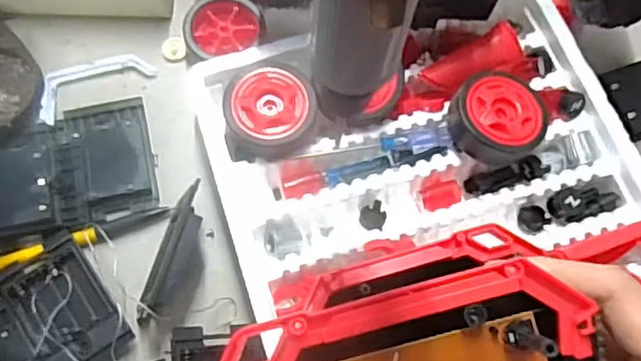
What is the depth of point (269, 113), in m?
0.376
